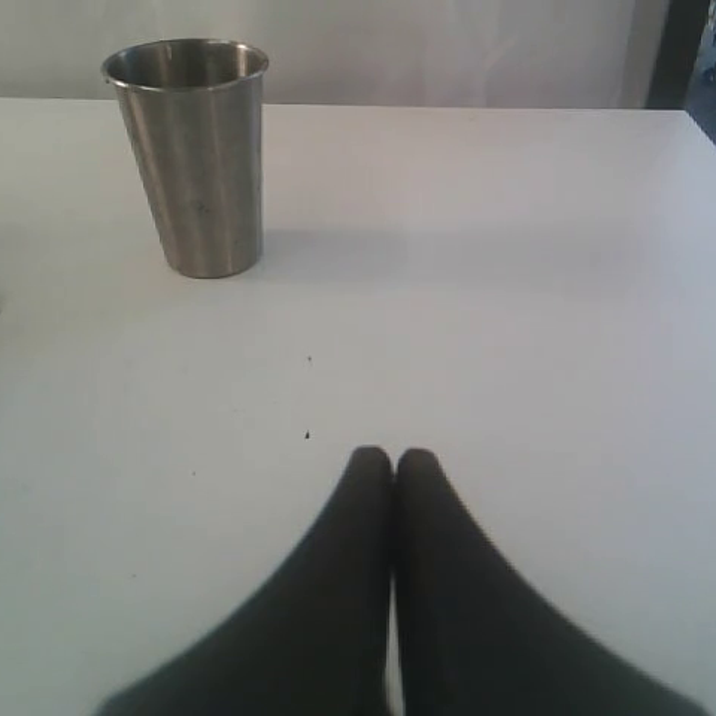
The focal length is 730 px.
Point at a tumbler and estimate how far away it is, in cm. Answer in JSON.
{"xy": [194, 155], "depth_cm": 39.8}
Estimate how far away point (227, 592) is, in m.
0.278
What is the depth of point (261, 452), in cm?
33.8
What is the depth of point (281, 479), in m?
0.324
